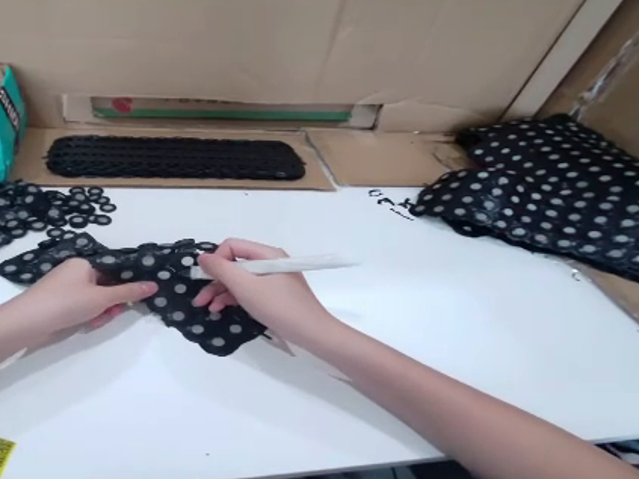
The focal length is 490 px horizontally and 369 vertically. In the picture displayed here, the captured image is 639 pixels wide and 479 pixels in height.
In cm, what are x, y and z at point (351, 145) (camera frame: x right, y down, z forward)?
(4.1, -18.5, 75.9)

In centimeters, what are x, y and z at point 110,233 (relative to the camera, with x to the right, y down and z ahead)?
(-21.2, -0.9, 46.6)

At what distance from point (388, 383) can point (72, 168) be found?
1.487 ft

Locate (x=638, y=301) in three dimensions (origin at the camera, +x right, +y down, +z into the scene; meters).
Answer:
(0.301, 0.083, 0.564)

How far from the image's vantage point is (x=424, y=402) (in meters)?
0.337

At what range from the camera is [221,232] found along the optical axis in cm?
52.1

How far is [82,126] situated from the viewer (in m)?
0.626

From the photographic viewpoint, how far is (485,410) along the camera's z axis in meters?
0.336

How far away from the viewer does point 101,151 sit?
1.862 ft

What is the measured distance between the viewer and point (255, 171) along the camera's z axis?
0.618 meters

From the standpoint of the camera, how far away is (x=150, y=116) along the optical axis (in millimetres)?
721

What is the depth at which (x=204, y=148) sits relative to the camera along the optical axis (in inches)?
24.68

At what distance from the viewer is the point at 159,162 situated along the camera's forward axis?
579 millimetres

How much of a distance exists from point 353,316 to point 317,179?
0.269 m

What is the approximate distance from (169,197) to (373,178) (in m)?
0.282
